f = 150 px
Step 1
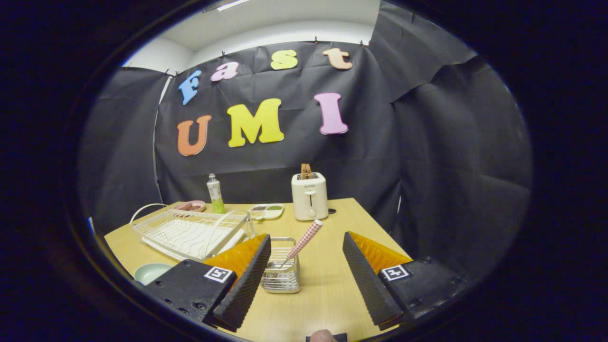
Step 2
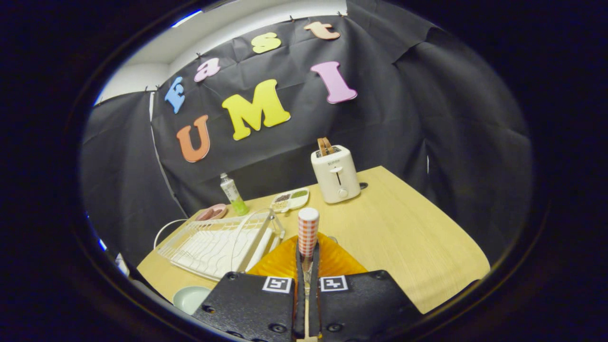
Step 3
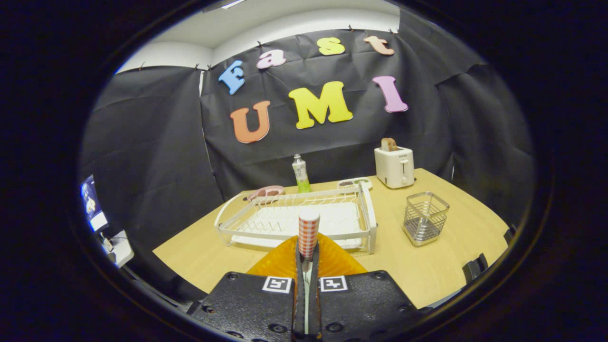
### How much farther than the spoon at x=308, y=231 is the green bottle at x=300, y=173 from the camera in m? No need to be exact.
0.60 m

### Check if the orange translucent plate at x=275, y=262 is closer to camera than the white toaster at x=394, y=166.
Yes

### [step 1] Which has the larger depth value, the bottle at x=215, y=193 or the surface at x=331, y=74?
The surface at x=331, y=74

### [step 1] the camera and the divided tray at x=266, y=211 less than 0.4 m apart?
No

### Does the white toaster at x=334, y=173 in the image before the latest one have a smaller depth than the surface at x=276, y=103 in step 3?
Yes

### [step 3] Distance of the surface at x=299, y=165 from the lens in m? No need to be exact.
0.69 m

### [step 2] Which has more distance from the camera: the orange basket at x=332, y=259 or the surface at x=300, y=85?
The surface at x=300, y=85

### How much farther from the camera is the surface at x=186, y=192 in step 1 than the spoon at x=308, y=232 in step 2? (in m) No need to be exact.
0.73 m

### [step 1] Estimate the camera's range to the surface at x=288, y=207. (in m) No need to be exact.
0.68 m

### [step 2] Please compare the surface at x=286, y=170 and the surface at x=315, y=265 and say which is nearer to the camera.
The surface at x=315, y=265

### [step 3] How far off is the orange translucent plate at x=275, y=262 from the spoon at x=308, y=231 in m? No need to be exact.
0.04 m

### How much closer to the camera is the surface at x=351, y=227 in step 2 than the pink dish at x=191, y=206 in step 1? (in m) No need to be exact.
0.35 m

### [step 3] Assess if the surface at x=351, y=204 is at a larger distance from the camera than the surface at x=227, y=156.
No

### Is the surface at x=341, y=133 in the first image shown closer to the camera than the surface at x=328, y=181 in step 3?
Yes

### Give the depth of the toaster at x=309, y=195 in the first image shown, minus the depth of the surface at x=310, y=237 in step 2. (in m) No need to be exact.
0.40 m

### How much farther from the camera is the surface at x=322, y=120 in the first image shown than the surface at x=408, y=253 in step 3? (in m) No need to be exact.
0.58 m

